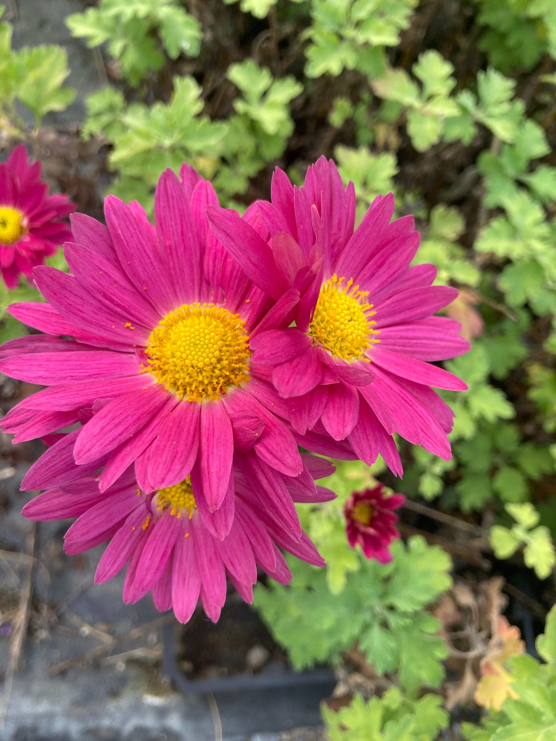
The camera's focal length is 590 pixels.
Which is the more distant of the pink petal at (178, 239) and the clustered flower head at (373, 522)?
clustered flower head
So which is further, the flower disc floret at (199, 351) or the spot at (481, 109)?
spot at (481, 109)
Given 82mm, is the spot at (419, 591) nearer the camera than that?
nope
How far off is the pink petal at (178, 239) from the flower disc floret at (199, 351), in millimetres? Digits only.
22
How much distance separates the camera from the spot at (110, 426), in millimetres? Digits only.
99
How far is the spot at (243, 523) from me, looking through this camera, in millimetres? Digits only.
112
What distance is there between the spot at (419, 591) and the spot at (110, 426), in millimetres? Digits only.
109
